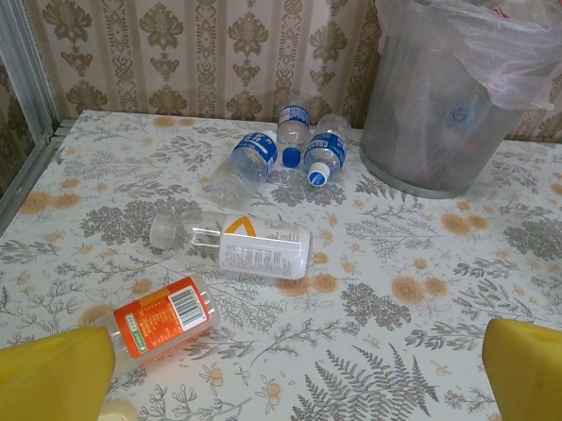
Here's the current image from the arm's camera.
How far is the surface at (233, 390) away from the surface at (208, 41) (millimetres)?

Approx. 539 millimetres.

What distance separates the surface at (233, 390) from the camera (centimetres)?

Approx. 35 centimetres.

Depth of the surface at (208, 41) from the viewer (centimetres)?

Approx. 62 centimetres.

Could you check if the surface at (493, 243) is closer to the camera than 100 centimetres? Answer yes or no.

Yes.

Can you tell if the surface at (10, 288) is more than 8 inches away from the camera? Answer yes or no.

Yes.

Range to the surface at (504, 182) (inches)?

Approx. 26 inches.

